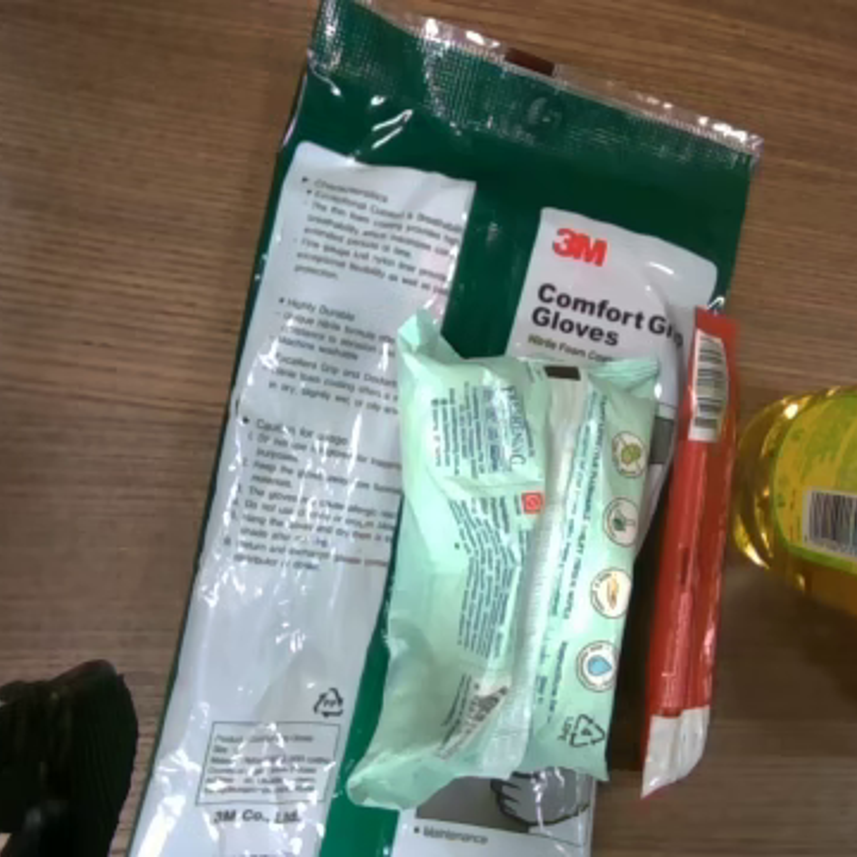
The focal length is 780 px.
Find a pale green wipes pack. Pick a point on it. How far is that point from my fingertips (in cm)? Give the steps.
Where the fingertips would meet: at (531, 704), depth ≈ 9.5 cm
Pale green wipes pack: at (527, 429), depth ≈ 19.5 cm
Forward = object depth − fingertip depth = 19.5 − 9.5 = 10.0 cm
Right of the fingertips ≈ -0.2 cm
Down from the fingertips ≈ -3.4 cm
Total distance = √(forward² + right² + down²) = √(10.0² + (-0.2)² + (-3.4)²) = 10.6 cm
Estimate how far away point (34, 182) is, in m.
0.206
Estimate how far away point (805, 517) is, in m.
0.207
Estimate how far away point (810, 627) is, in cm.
26.3
